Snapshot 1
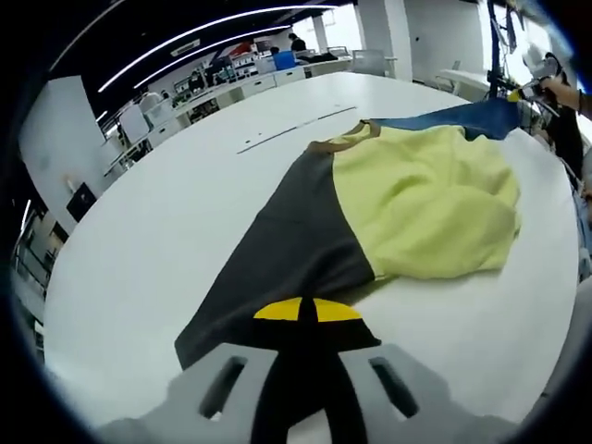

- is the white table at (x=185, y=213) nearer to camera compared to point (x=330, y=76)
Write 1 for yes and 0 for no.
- 1
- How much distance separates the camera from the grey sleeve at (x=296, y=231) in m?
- ~0.181 meters
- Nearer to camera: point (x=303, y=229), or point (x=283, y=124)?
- point (x=303, y=229)
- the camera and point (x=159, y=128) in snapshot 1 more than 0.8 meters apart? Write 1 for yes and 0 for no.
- 1
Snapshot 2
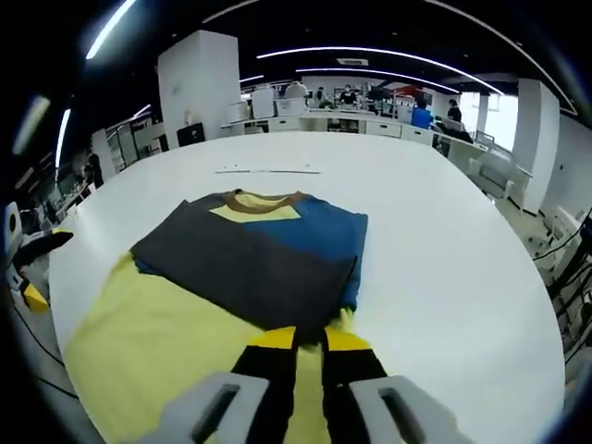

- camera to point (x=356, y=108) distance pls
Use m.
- ~4.439 meters
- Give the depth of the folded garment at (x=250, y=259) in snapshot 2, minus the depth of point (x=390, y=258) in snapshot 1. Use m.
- 0.068 meters
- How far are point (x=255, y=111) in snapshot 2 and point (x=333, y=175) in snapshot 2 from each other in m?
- ~2.275 meters
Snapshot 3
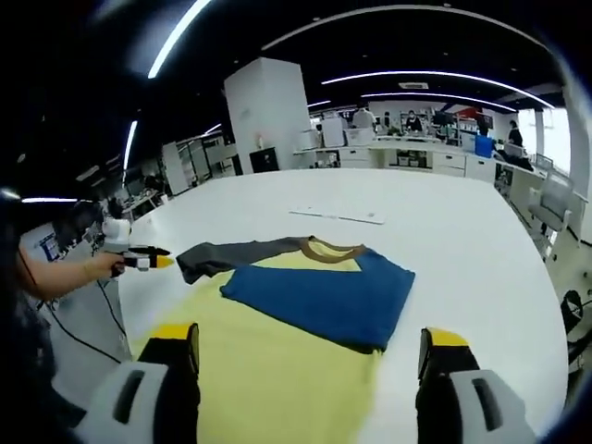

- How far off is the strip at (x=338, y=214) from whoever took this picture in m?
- ~0.539 meters
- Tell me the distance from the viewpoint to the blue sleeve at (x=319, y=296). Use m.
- ~0.290 meters
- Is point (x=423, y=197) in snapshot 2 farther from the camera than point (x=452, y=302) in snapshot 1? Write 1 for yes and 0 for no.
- 1
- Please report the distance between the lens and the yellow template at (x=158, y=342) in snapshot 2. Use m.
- ~0.127 meters
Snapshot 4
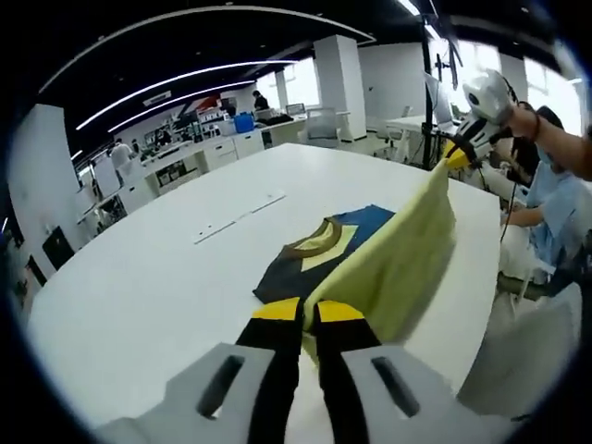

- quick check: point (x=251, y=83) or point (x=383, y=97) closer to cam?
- point (x=383, y=97)
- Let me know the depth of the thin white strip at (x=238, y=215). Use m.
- ~0.520 meters
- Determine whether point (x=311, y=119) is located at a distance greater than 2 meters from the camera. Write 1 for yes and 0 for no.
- 1
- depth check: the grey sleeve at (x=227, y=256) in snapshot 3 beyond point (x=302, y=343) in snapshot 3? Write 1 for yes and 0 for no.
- 1
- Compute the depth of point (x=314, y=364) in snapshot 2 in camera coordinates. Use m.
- ~0.125 meters
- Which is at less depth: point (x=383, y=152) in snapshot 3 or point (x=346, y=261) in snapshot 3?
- point (x=346, y=261) in snapshot 3
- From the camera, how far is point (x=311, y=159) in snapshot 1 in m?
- ~0.258 meters
